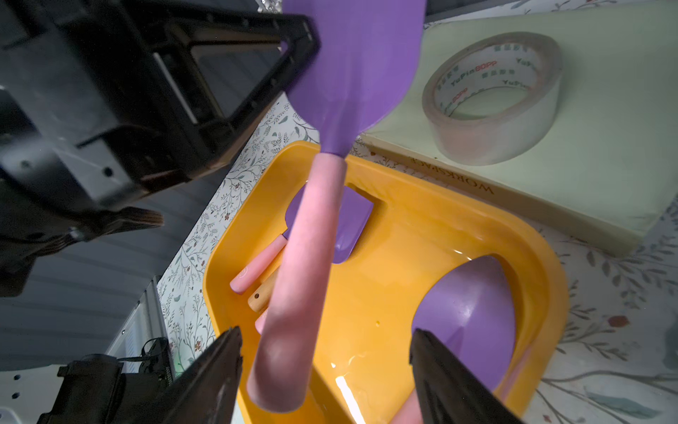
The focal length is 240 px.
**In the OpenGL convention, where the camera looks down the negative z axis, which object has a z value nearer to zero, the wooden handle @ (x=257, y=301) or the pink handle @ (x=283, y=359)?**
The pink handle.

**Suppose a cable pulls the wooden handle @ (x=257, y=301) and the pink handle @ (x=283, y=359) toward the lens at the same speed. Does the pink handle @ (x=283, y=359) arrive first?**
Yes.

